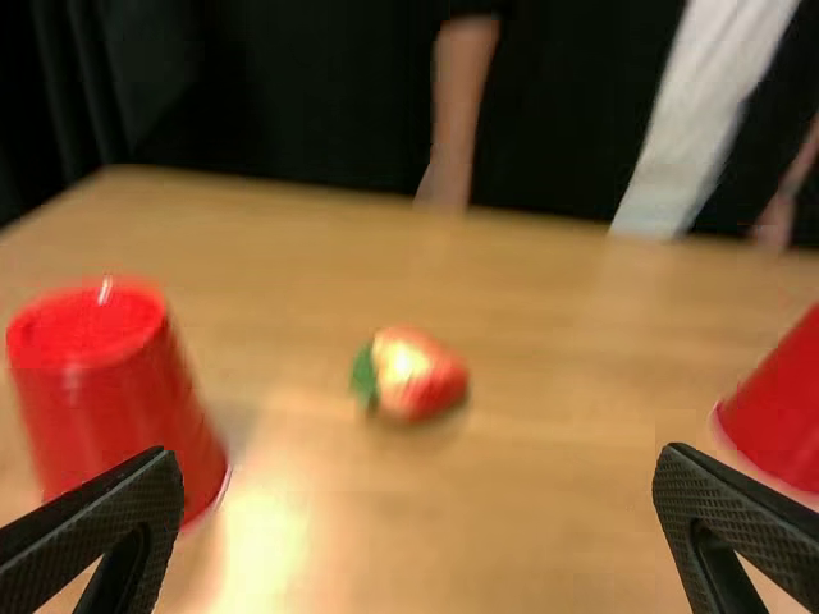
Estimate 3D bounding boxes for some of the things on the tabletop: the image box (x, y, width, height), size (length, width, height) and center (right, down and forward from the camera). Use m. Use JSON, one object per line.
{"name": "red strawberry", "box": [352, 327, 116, 94], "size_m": [0.068, 0.050, 0.050], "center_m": [-0.001, 0.052, 0.329]}

